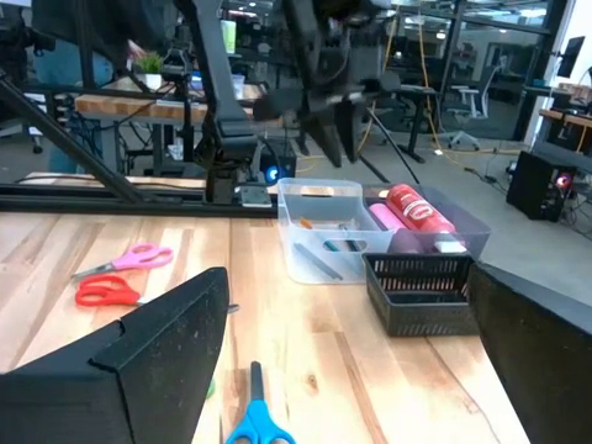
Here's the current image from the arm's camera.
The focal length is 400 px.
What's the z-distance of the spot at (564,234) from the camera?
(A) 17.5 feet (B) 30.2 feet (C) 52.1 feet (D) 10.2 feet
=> D
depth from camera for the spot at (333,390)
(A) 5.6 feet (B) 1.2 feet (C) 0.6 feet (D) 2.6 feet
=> B
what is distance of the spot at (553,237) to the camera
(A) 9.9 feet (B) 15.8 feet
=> A
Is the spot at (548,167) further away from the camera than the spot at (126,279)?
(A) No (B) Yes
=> B
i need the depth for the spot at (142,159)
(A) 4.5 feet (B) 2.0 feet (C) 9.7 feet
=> C
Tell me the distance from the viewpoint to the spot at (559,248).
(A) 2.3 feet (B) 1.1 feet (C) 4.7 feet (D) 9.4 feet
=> D
